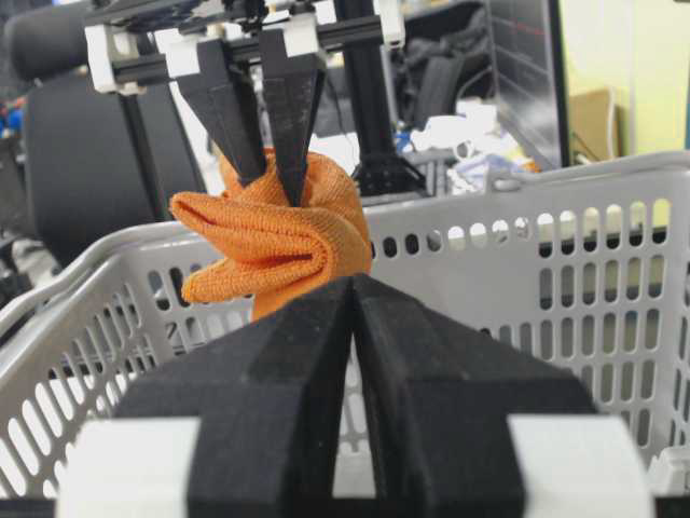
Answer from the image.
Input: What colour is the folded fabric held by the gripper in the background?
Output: Orange
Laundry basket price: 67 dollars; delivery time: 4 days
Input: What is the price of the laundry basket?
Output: 67 dollars
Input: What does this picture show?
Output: A black robot gripper holds an orange cloth over a light grey plastic basket, with another gripper's black fingers in the foreground and a cluttered room behind.
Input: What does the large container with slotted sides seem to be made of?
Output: Plastic
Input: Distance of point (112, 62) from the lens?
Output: 0.301 metres.
